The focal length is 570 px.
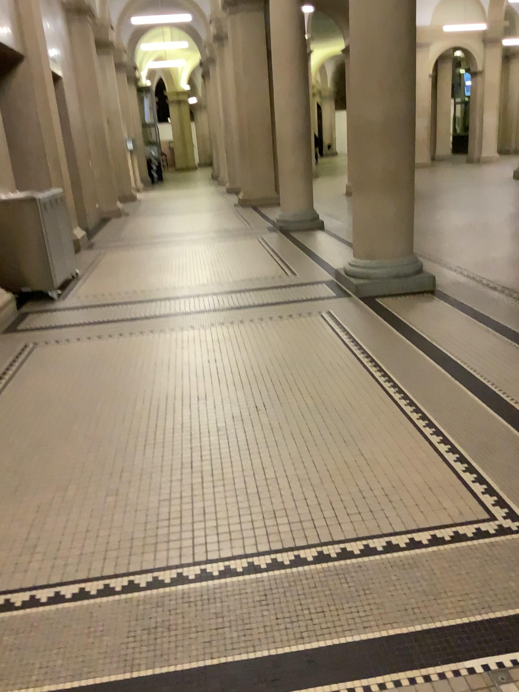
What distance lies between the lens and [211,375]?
351 centimetres

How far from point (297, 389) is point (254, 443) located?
625 mm

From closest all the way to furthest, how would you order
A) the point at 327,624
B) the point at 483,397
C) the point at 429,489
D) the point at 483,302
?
the point at 327,624 → the point at 429,489 → the point at 483,397 → the point at 483,302

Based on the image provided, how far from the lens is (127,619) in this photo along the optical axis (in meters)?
1.73

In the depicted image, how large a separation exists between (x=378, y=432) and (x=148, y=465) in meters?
1.07

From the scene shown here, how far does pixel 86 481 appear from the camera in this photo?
8.16ft

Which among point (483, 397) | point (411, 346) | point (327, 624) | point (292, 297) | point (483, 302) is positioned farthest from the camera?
point (292, 297)

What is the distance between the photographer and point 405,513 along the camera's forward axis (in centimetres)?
210

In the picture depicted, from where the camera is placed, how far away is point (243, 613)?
1720 mm

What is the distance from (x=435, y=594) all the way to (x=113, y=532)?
1.15 meters

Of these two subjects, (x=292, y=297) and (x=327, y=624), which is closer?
(x=327, y=624)

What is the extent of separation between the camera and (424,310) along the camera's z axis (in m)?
4.42

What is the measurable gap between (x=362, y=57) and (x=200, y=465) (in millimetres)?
3694

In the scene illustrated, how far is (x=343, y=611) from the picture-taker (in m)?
1.70

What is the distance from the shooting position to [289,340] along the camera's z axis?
4.01 meters

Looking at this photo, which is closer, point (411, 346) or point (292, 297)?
point (411, 346)

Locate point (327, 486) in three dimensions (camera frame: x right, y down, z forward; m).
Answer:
(0.28, 0.60, 2.31)

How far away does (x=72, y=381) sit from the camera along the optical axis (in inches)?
142

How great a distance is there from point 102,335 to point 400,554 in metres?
3.20

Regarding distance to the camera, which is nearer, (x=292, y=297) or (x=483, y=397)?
(x=483, y=397)

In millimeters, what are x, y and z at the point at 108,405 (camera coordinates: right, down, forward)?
(-845, 377, 3221)

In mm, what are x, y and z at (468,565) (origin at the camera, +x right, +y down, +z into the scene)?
(673, 728, 1840)

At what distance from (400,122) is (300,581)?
13.0 feet
